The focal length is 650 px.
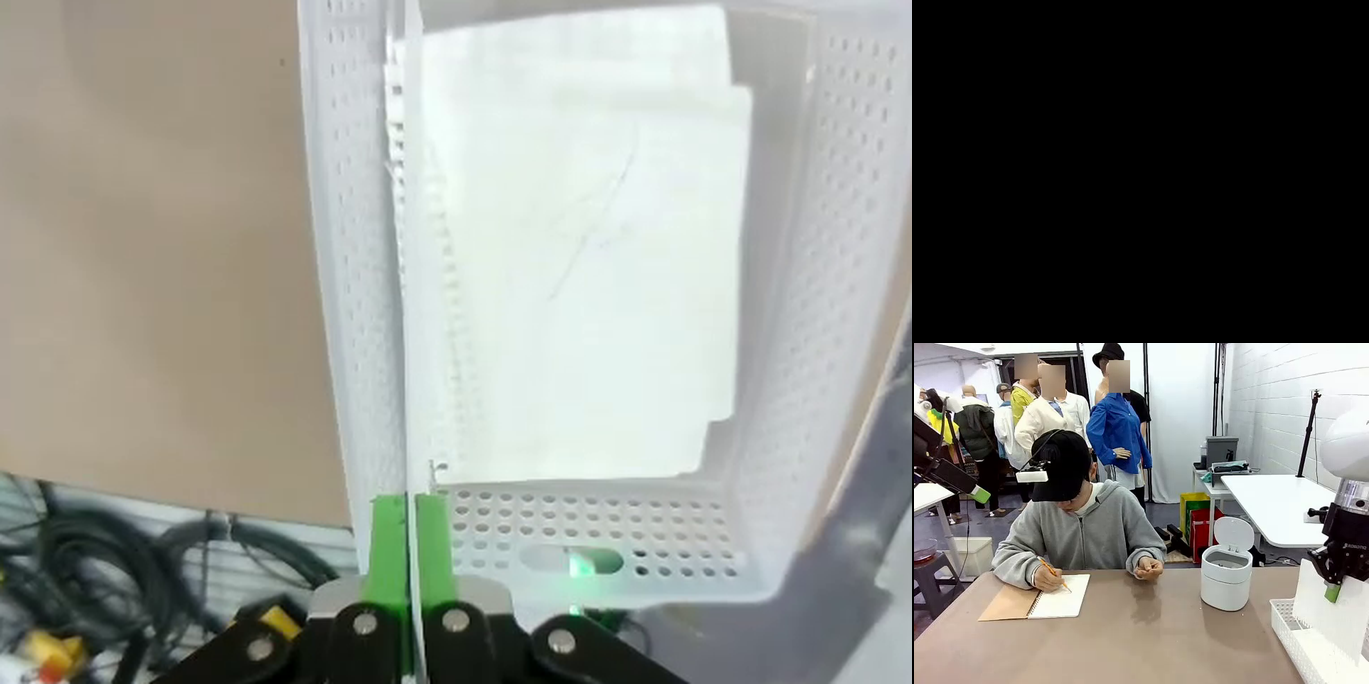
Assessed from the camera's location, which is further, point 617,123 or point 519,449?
point 519,449

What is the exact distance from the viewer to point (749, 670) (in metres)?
1.732

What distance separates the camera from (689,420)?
1.081 ft

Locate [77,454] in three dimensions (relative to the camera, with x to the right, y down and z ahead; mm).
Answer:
(-265, 75, 399)

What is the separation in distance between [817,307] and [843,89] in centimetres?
9.6

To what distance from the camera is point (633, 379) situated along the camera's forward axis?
0.321 m

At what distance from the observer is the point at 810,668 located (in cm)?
171.4

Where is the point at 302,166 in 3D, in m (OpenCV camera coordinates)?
(-0.071, -0.082, 0.290)

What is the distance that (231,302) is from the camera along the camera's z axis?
12.95 inches

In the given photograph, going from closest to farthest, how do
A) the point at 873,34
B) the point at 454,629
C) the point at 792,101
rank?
the point at 454,629 → the point at 873,34 → the point at 792,101

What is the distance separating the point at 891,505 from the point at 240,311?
5.596 feet

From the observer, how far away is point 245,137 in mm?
286

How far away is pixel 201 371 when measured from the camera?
0.352m

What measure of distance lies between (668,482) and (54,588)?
74.3cm

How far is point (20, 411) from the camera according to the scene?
38.7 centimetres

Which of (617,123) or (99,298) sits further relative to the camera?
(99,298)

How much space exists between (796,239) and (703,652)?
1.818 m

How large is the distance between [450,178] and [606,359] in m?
0.117

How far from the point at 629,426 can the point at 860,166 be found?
0.179 m

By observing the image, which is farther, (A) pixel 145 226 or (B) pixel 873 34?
(A) pixel 145 226

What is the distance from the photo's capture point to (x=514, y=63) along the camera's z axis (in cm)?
25.5

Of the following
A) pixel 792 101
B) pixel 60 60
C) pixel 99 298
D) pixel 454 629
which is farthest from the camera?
pixel 99 298

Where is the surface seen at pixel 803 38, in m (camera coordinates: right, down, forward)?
(0.149, -0.135, 0.234)
